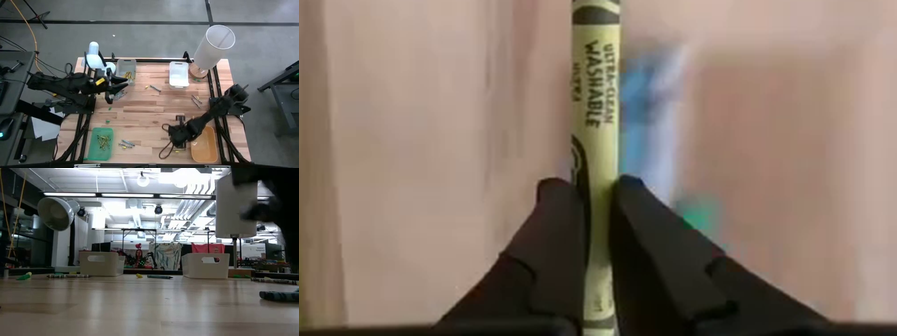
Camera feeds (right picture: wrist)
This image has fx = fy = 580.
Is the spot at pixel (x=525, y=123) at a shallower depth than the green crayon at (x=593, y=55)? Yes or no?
No
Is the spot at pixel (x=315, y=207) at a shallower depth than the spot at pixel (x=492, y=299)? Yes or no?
No
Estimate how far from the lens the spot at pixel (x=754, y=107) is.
Roughly 14.5 cm
